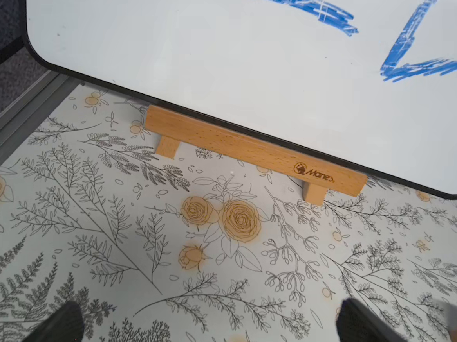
What is the forward (approach-axis) distance from the jaw tips to the pale wooden easel stand at [325, 176] in cm? Leave out the unit.
13.3
Quick one: lateral offset from the jaws to the pale wooden easel stand at [325, 176] in cm?
10.1 to the right
